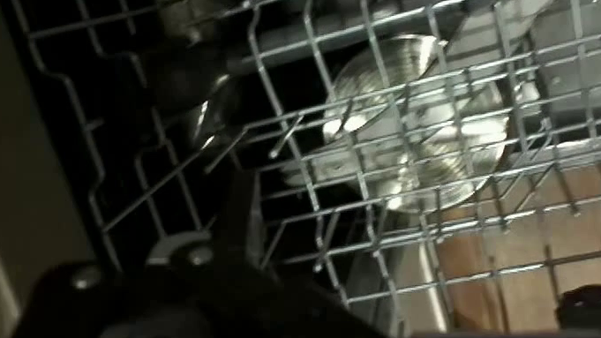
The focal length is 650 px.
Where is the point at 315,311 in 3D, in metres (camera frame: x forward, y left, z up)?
(0.094, -0.002, -0.020)

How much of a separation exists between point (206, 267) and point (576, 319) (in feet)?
1.53

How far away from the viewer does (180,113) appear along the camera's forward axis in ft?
1.46

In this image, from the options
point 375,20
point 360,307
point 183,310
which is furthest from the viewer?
point 360,307

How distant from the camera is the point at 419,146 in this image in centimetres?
51.4

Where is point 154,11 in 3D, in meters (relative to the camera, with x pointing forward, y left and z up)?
(0.490, 0.111, 0.120)

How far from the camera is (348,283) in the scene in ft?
1.84

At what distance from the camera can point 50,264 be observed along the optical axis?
8.04 inches

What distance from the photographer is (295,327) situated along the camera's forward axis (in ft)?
0.30

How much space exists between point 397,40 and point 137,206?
0.22 metres

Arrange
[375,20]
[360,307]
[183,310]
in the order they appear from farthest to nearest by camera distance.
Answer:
[360,307]
[375,20]
[183,310]

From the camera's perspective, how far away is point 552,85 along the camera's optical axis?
476mm

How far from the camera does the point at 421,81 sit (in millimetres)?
466

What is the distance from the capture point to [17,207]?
0.20 meters

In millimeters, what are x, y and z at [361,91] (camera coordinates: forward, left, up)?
(490, -47, 60)

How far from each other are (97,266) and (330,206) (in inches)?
16.95

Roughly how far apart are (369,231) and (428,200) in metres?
0.06

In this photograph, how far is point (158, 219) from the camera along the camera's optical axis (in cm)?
44.8

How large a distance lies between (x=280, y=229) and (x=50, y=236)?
1.092ft

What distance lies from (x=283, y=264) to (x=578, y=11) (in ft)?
0.98

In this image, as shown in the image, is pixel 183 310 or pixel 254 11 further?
pixel 254 11
